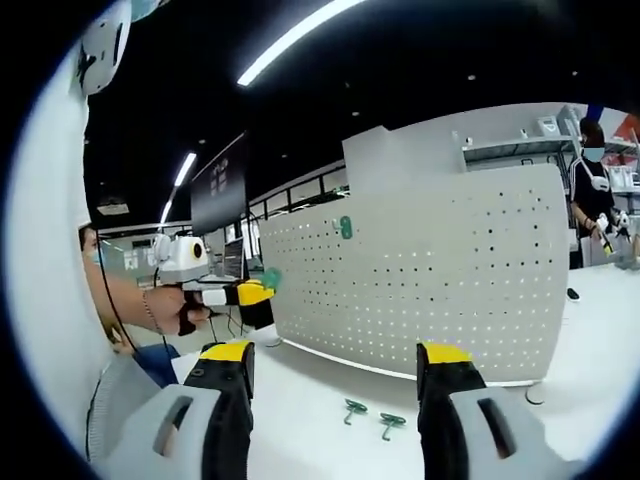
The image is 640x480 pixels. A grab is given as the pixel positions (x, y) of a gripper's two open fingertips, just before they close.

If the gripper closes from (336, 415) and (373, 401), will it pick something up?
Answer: Yes

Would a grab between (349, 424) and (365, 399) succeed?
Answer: Yes

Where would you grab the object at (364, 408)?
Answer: [[355, 396], [357, 418]]

